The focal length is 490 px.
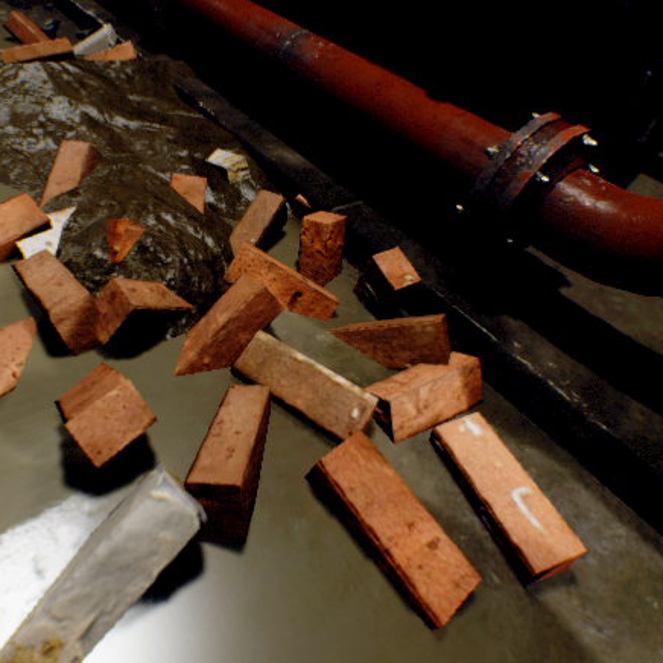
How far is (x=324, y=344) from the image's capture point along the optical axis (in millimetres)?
1307

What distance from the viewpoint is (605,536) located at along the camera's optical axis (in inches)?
45.7

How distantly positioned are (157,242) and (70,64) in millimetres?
1277

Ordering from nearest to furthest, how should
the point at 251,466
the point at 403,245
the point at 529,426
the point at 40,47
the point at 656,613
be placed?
the point at 251,466
the point at 656,613
the point at 529,426
the point at 403,245
the point at 40,47

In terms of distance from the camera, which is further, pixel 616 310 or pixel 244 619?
pixel 616 310

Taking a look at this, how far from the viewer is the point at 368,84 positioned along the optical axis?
1.49 metres

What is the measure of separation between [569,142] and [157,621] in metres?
1.27

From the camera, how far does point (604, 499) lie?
1237 mm

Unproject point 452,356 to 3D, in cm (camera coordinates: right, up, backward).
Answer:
(30, -6, -132)

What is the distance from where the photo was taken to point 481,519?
1.08m

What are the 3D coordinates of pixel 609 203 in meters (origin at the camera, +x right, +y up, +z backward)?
(0.62, 0.30, -1.17)

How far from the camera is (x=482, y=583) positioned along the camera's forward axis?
0.98 meters

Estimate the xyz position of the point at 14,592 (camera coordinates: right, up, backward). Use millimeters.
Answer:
(-464, -376, -703)

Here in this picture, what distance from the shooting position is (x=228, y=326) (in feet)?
3.64

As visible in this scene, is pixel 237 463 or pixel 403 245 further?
pixel 403 245

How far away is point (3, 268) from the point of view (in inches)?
44.1

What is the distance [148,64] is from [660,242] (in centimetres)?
216

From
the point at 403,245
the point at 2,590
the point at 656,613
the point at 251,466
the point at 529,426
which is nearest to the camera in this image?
the point at 2,590

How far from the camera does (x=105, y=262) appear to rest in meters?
1.14

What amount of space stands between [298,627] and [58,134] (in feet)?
5.25

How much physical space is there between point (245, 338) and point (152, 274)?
0.94ft

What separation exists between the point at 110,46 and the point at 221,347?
2257 mm

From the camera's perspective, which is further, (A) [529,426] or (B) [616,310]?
(B) [616,310]
